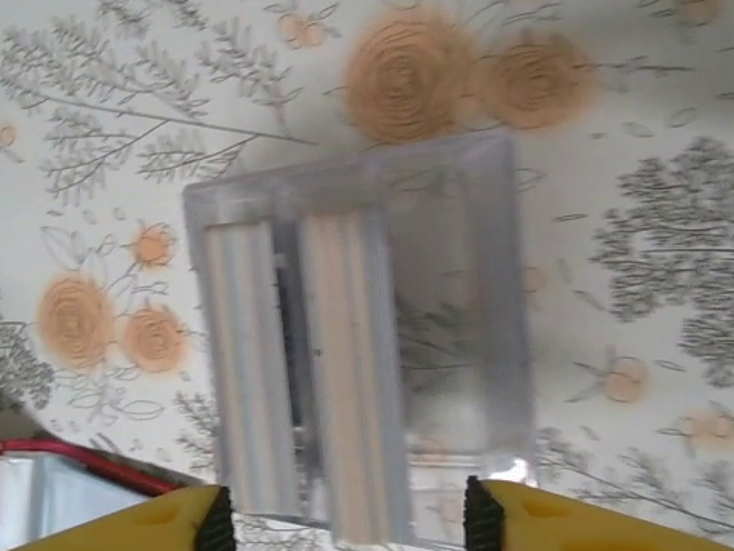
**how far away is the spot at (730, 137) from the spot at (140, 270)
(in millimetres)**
213 millimetres

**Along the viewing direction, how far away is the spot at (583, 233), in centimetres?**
19.2 centimetres

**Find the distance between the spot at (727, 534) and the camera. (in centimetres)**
18.7 centimetres

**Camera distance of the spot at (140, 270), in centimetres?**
24.3 centimetres

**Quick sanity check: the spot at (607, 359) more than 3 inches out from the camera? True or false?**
true

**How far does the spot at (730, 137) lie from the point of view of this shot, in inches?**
7.0 inches

